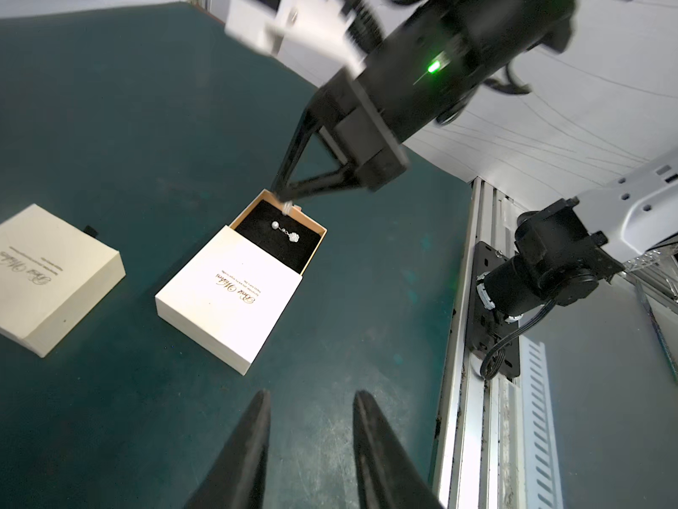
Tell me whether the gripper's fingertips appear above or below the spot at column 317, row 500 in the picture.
above
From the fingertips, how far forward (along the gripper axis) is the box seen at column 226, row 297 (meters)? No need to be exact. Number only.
0.13
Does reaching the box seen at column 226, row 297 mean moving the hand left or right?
left
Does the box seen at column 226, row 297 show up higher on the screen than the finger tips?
yes
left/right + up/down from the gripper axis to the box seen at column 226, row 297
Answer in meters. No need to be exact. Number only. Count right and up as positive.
[-0.07, -0.06]
